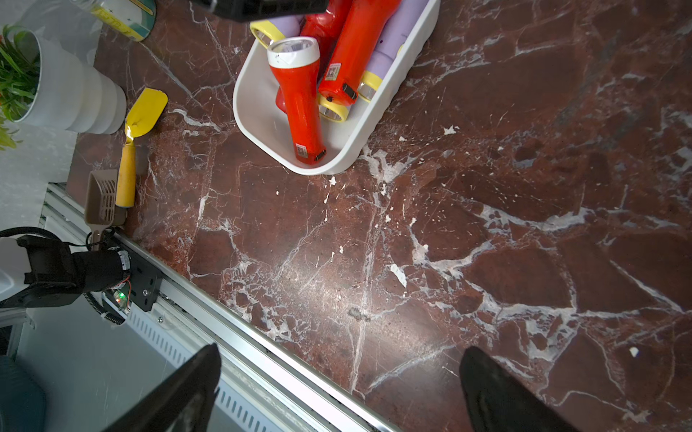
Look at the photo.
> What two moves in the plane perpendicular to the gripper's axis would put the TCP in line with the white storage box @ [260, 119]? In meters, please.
left by 0.101 m, up by 0.053 m
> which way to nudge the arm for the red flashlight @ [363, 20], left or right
right
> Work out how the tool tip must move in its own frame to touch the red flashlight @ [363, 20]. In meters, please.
right by 0.022 m, up by 0.139 m, forward by 0.214 m
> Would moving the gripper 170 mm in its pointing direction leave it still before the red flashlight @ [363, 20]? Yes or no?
yes
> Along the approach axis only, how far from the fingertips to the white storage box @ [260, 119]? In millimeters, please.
268 mm
